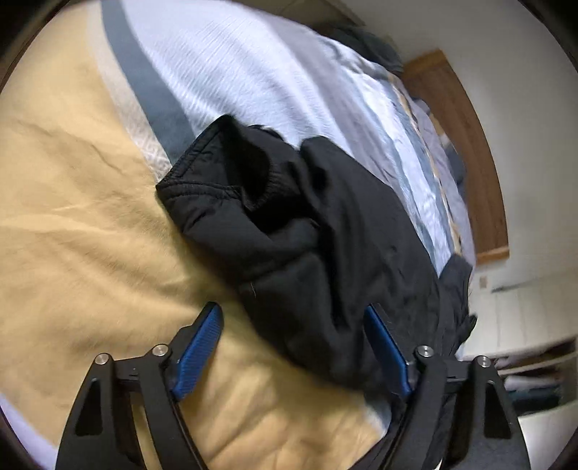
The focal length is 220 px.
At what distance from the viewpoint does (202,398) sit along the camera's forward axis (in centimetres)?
8.5

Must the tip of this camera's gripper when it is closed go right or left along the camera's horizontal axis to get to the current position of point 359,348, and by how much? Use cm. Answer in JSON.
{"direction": "right", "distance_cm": 3.9}

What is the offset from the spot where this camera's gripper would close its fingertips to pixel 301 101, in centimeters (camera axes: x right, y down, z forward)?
(0.8, -17.6, 5.3)

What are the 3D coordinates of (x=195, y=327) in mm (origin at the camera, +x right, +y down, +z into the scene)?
(-39, 32, 79)

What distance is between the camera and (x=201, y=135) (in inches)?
3.99

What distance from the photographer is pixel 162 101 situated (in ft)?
0.296

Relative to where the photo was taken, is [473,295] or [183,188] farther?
[473,295]

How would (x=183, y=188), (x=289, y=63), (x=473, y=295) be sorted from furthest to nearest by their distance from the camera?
1. (x=473, y=295)
2. (x=289, y=63)
3. (x=183, y=188)

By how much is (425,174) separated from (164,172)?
0.819 m

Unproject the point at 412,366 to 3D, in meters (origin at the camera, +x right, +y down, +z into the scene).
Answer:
(0.041, 0.041, 0.060)

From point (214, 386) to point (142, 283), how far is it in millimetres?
61

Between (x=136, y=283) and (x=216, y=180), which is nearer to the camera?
(x=136, y=283)

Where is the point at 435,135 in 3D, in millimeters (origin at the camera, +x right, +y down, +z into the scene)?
(934, -731, 1105)

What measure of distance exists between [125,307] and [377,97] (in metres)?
0.644

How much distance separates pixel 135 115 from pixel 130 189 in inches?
1.72

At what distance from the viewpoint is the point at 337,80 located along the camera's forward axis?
27.3cm

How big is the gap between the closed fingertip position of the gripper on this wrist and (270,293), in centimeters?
3.9

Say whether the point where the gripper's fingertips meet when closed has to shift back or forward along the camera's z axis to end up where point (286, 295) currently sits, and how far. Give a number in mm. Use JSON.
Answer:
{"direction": "back", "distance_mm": 34}

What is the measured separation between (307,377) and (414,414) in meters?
0.107

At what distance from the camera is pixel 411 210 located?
0.383 meters

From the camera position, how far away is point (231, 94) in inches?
4.92

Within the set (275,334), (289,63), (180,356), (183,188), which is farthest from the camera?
(289,63)

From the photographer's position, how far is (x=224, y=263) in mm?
98

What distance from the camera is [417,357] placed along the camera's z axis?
0.062 meters

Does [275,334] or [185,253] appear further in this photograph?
[275,334]

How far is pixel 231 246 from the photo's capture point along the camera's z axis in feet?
0.301

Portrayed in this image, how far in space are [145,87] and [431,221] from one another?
666 millimetres
